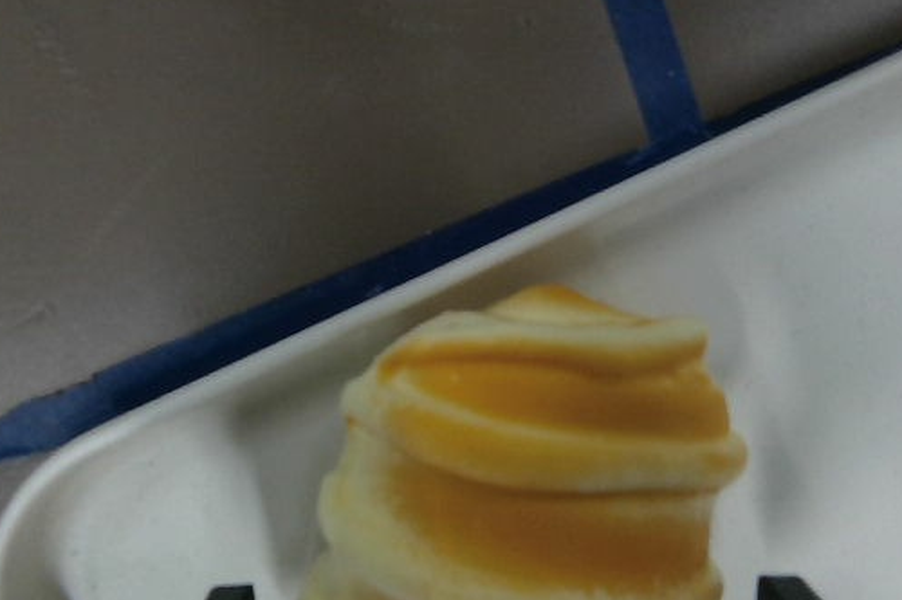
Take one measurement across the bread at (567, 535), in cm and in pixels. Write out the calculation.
True span ≈ 6.2 cm
Edges: (322, 489), (715, 563)
Span in the image = √((715 − 322)² + (563 − 489)²) = 400 px
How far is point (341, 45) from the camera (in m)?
0.142
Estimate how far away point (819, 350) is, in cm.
16.0
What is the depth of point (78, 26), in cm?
13.8
